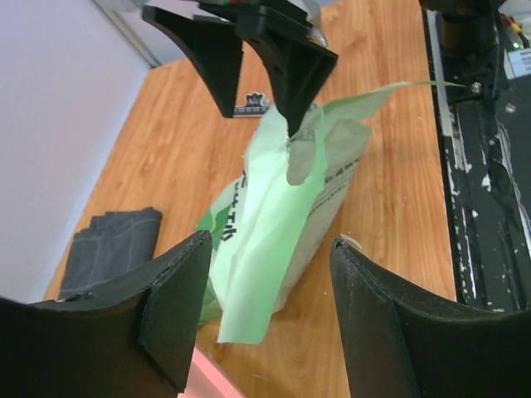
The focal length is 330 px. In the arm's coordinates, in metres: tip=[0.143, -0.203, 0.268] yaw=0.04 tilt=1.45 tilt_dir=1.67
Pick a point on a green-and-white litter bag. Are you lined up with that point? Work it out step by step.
Green-and-white litter bag: pixel (268, 223)
Spot straight below the gripper: (379, 336)
Error right in the image ≈ -0.023 m
Error up in the image ≈ 0.036 m
Image right, in the arm's axes = (cos(yaw), sin(yaw)) = (cos(0.04), sin(0.04)) = (0.999, 0.040)
Image up, in the arm's axes = (-sin(yaw), cos(yaw)) = (-0.040, 0.999)
Move = error right × image right + error up × image up = -0.023 × (0.999, 0.040) + 0.036 × (-0.040, 0.999) = (-0.024, 0.035) m
Target = tip + move = (0.143, -0.203) + (-0.024, 0.035) = (0.119, -0.168) m
Length of the move = √((-0.024)² + 0.035²) = 0.042 m
Lined up (within 0.02 m)? 0.042 ≥ 0.02, so no
